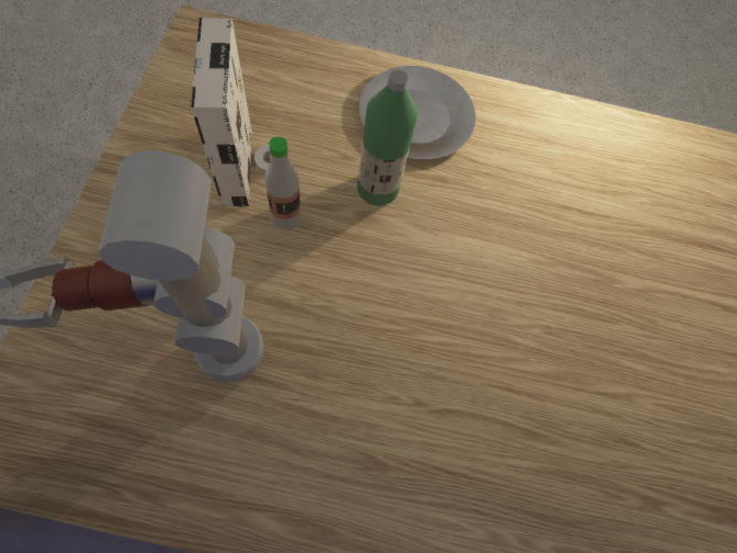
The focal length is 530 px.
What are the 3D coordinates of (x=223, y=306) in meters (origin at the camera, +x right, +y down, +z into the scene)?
(-0.182, 0.038, 0.665)

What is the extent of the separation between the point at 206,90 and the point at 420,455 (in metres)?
0.686

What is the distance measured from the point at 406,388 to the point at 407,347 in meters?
0.077

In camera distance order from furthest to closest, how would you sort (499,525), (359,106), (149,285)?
(359,106), (499,525), (149,285)

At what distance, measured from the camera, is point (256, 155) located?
109.6 cm

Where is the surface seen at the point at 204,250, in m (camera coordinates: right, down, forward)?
(-0.177, -0.028, 0.574)

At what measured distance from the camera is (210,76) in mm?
827

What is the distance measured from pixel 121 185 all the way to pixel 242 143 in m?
0.528

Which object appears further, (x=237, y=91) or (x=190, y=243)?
(x=237, y=91)

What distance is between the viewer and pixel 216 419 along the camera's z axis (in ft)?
2.942

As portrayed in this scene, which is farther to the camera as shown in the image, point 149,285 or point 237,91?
point 237,91

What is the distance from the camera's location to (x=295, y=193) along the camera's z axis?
0.957 m

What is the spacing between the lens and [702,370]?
100.9cm

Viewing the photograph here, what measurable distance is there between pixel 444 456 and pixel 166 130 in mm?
862

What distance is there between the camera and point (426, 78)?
1229 millimetres

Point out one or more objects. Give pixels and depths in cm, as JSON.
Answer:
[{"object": "bottle", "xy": [282, 185], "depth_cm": 92.0}, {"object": "box", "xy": [222, 110], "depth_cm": 81.0}]

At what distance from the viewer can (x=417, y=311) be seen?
1.008 metres

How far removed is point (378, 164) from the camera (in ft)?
3.170
